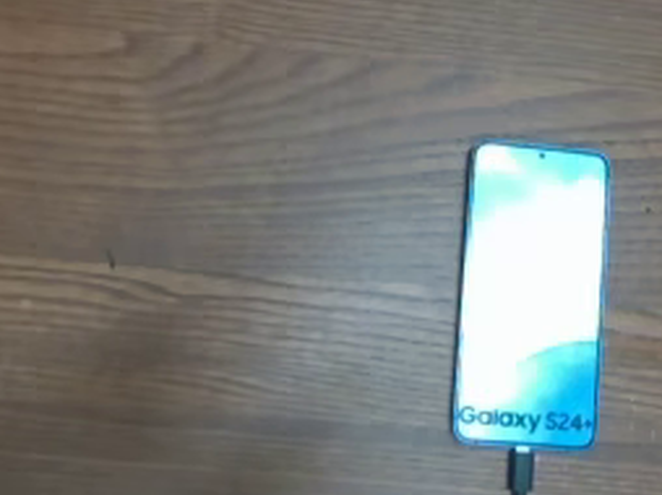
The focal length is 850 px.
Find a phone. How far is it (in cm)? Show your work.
Pixel: (535, 230)
Edge pixels: (523, 447), (541, 148)
Size in pixels = √((541 - 523)² + (447 - 148)²) = 300 px
Actual size ≈ 15.7 cm
Depth = focal length × actual size / size in pixels = 850 × 15.7 / 300 = 44.5 cm
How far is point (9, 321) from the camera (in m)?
0.42
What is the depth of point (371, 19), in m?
0.46
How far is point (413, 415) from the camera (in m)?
0.44
